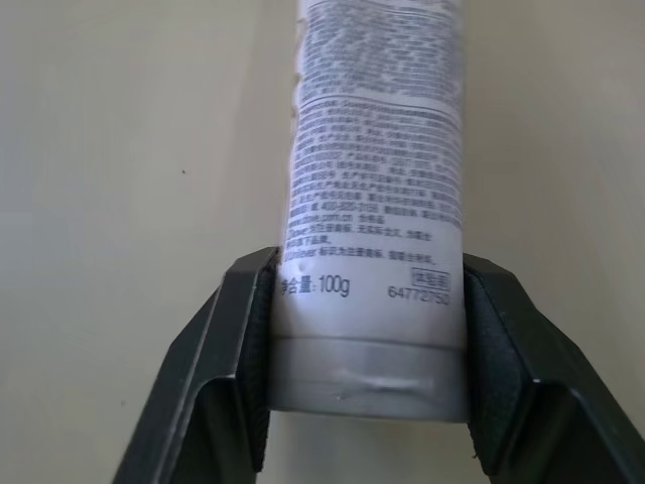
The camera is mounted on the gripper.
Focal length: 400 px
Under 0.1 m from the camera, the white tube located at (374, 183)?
Yes
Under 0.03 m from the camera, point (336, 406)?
No
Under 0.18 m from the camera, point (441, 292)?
Yes
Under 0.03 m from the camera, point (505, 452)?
No
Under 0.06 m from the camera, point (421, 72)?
No
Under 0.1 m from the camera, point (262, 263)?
Yes
